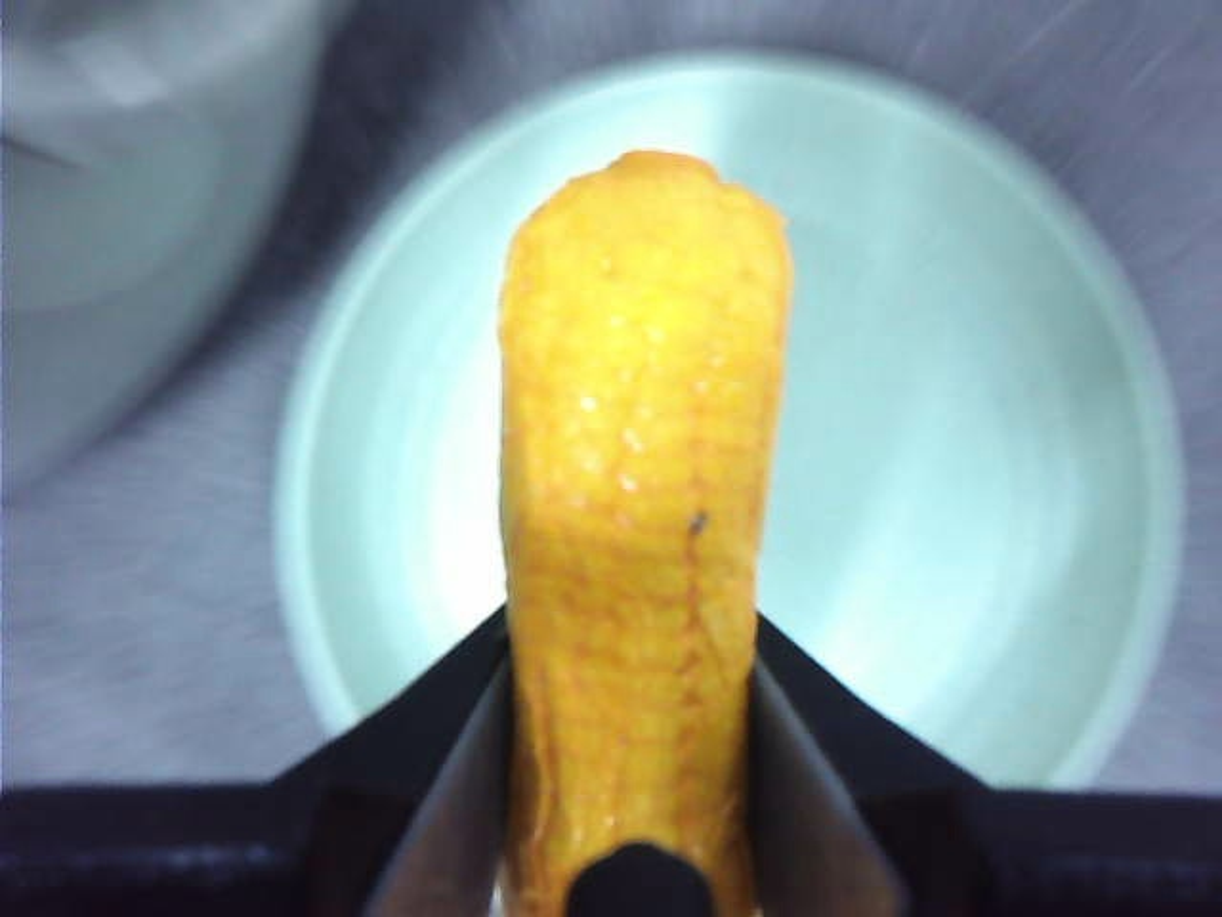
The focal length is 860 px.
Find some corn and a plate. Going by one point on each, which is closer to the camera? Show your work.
Corn: pixel (644, 516), depth ~ 9.0 cm
Plate: pixel (955, 384), depth ~ 21.8 cm
Comparison: 9.0 < 21.8
Closer: corn
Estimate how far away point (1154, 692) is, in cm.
23.2
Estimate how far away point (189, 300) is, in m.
0.176
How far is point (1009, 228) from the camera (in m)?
0.202
